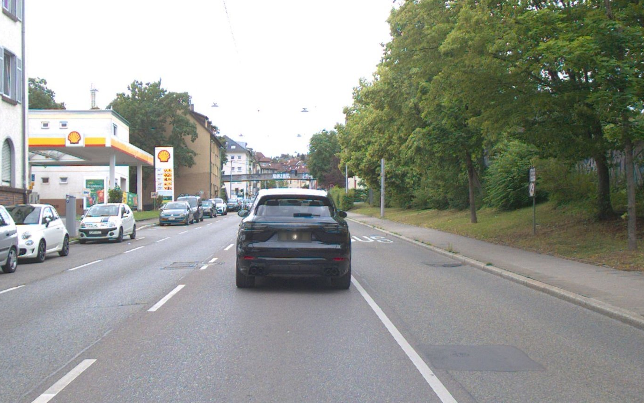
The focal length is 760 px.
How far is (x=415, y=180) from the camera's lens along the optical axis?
5480 cm

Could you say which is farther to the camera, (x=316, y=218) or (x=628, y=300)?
(x=316, y=218)

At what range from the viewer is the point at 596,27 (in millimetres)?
16512

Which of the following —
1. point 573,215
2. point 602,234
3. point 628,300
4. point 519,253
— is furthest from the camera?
point 573,215

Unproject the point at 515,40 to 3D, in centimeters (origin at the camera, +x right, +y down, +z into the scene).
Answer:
(492, -391, 1935)

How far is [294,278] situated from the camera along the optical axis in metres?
12.2

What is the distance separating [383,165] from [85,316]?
4310 centimetres

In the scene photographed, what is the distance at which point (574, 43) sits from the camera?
1641 cm

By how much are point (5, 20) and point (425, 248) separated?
17.3 meters

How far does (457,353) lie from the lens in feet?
25.4

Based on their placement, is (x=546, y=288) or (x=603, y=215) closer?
(x=546, y=288)

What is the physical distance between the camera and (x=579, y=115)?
70.6 ft

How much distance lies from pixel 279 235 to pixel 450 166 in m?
28.8

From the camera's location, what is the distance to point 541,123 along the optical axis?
997 inches

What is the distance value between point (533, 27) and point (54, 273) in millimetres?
12201

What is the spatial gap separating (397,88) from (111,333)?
3555cm

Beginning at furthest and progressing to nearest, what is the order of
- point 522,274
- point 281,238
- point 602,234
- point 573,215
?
point 573,215 → point 602,234 → point 522,274 → point 281,238

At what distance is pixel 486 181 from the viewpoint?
3740 centimetres

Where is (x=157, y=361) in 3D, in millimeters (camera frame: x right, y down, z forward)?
(-1532, 1426, 7041)

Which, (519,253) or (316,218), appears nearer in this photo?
(316,218)

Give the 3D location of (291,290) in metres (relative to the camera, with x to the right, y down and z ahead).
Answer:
(-0.51, 1.41, 12.60)

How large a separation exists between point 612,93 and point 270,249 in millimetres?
8982

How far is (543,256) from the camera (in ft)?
59.5
